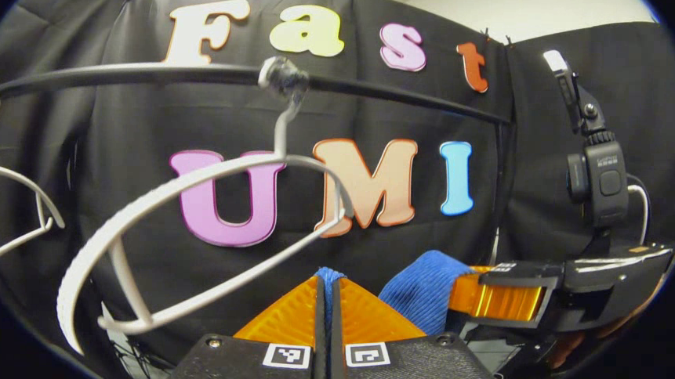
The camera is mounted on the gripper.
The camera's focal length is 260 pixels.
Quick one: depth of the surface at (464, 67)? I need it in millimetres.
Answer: Estimated at 861 mm.
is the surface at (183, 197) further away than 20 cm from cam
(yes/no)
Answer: yes
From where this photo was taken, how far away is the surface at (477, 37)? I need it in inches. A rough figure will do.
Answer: 35 in or so.
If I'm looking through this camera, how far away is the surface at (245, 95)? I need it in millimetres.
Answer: It's about 629 mm away.
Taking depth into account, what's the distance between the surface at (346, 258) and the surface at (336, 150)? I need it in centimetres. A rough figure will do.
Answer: About 36 cm.
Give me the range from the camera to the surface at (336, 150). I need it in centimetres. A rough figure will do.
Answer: 69 cm or so.
